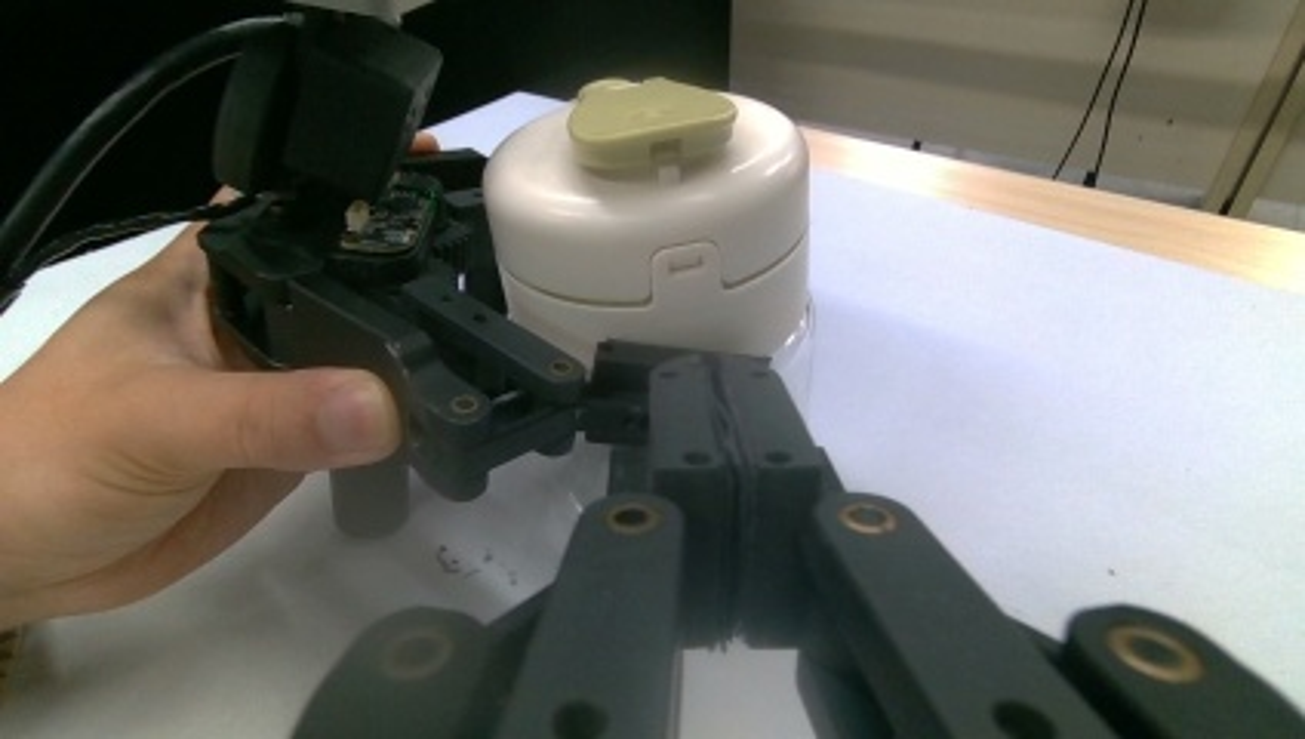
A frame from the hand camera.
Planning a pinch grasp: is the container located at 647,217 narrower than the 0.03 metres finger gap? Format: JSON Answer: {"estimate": false}
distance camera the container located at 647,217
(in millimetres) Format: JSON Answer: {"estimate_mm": 134}
